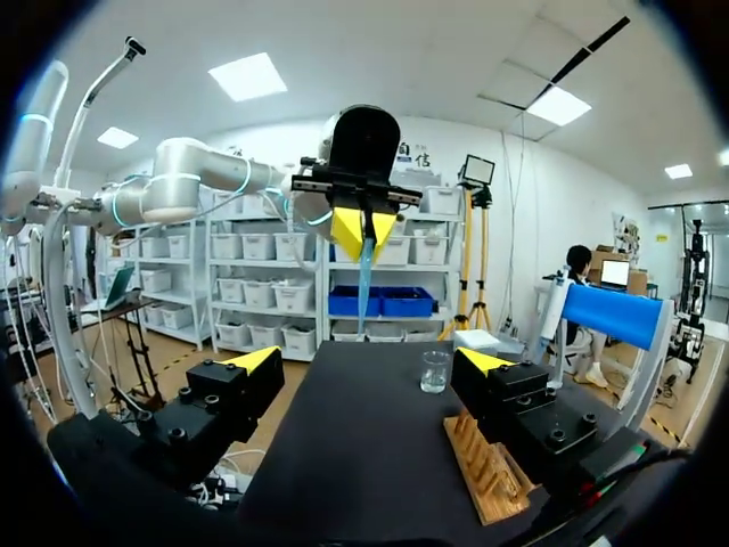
Between the spot at pixel (484, 163) and the spot at pixel (445, 303), the one more in the foreground is the spot at pixel (484, 163).
In camera coordinates, the spot at pixel (395, 340) has a depth of 2.0 m.
The spot at pixel (235, 148) has a depth from the camera of 2.4 m.
